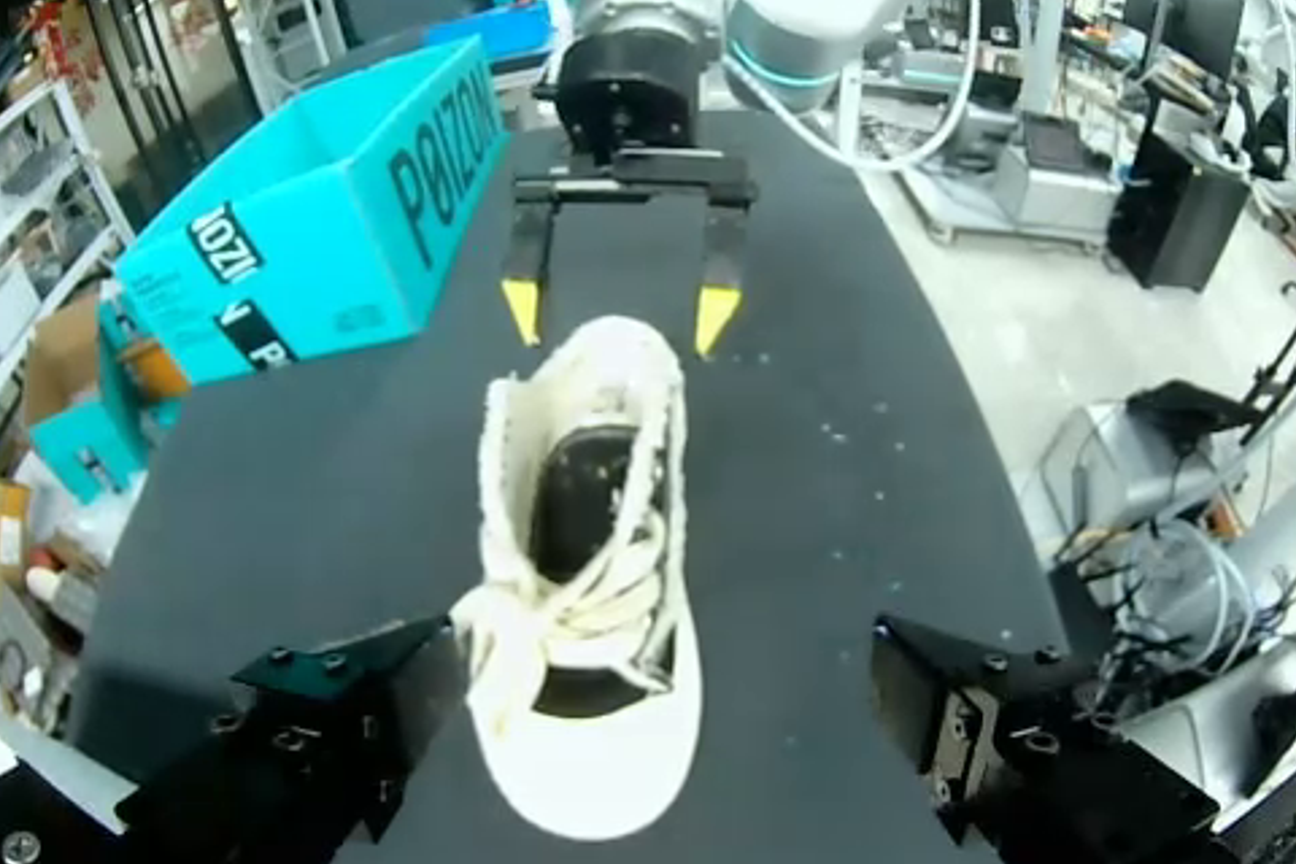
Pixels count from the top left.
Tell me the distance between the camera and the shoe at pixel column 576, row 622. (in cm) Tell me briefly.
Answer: About 19.3cm from the camera.
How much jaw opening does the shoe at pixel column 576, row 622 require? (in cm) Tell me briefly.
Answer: Looks like 7.5cm.
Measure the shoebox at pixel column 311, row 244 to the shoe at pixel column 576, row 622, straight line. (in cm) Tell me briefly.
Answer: Just about 32.7cm.
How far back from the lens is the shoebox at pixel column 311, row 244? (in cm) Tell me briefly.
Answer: About 33.4cm.
